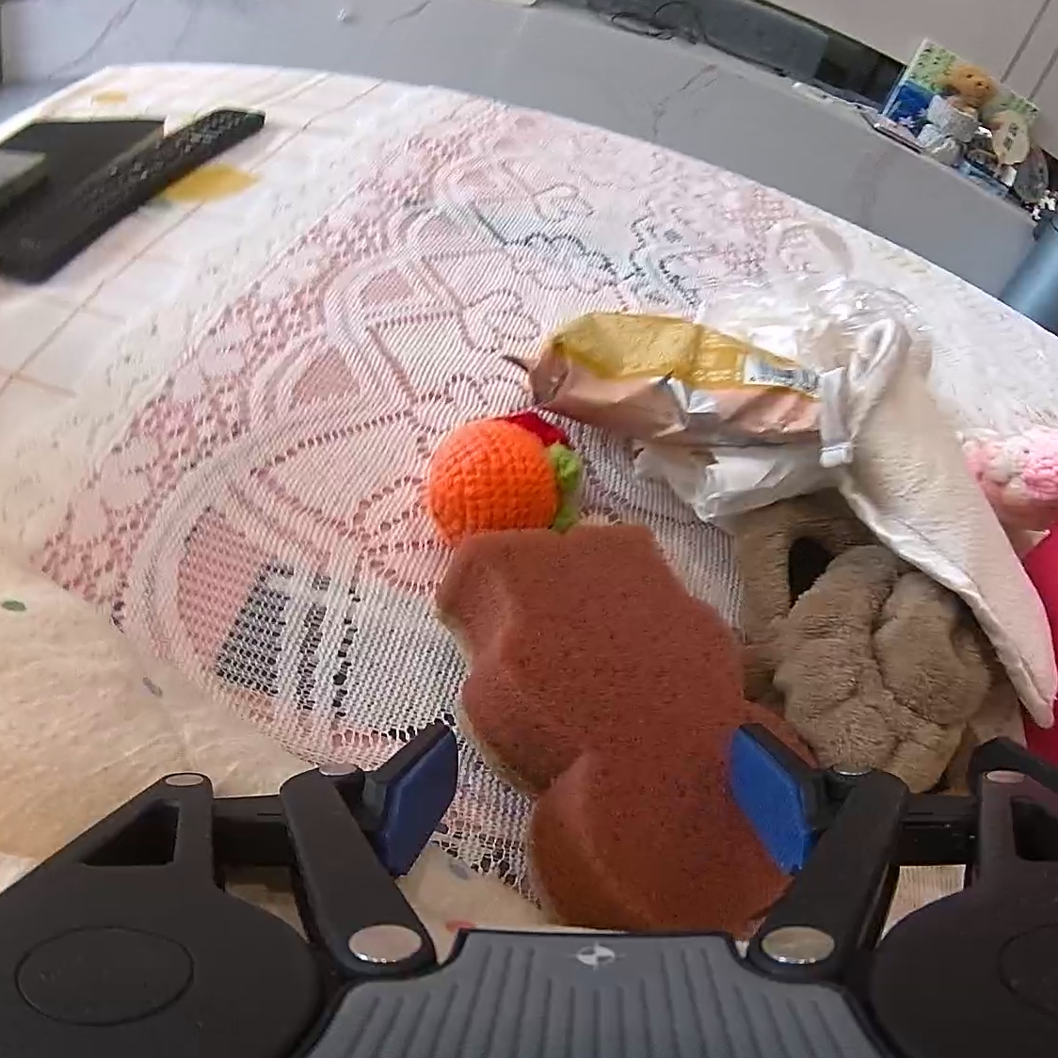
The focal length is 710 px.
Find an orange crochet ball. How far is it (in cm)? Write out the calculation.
Position in the image: (491, 489)
Endpoints: (424, 487), (582, 465)
Apparent size = √((582 - 424)² + (487 - 465)²) = 160 px
Actual size ≈ 4.7 cm
Distance from the camera = focal length × actual size / apparent size = 710 × 4.7 / 160 = 20.9 cm
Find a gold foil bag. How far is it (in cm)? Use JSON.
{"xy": [685, 385], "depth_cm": 21.8}
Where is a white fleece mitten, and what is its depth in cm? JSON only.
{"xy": [920, 489], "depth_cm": 18.8}
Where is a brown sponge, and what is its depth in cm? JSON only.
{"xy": [591, 658], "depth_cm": 15.1}
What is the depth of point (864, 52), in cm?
132.7
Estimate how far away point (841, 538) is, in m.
0.225
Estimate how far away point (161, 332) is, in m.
0.238
